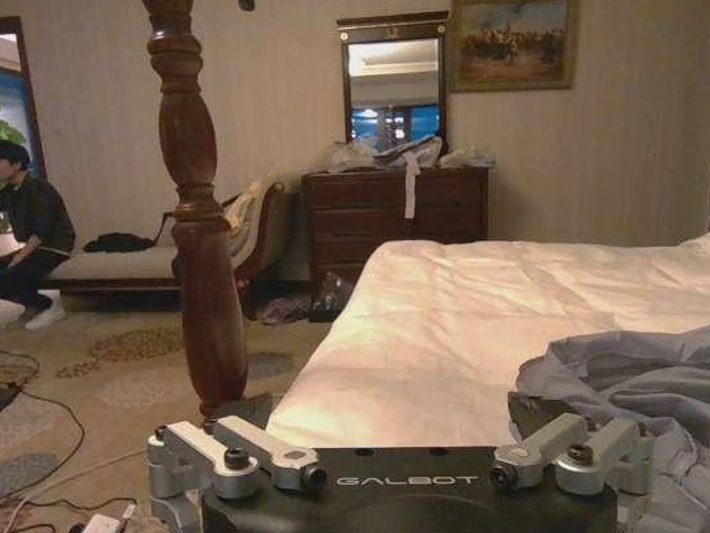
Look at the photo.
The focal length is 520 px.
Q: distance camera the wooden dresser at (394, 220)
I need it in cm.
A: 333 centimeters
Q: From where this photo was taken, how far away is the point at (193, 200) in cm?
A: 78 centimeters
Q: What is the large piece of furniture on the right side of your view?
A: It's a bed with a pale cover on it.
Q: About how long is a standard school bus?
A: Around 11 to 12 metres
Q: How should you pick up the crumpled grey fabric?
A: I should pinch a loose fold gently and lift slowly so the fabric doesn't snag or drag other things along.
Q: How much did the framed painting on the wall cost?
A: I can't tell what the painting cost just from looking at it.
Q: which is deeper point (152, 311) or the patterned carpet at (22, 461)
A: point (152, 311)
